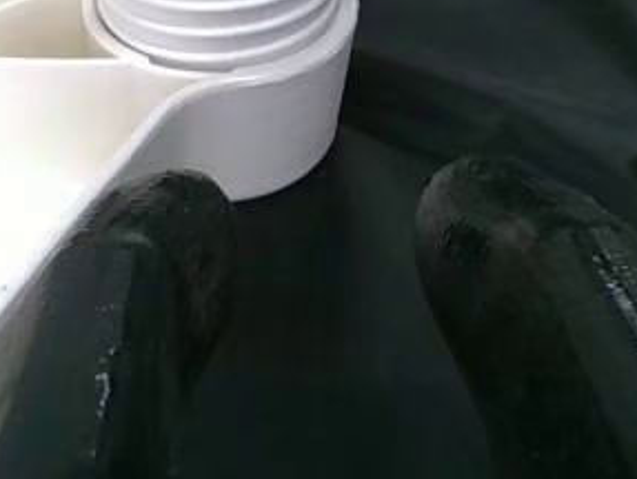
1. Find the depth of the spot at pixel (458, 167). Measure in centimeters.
I'd say 10.0 cm.
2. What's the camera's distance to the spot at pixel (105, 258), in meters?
Looks like 0.075 m.
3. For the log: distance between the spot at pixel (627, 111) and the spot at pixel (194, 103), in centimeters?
Straight line: 13.0 cm.
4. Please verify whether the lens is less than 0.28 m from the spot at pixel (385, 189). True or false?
True.
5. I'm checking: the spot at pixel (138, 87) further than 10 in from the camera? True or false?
False.
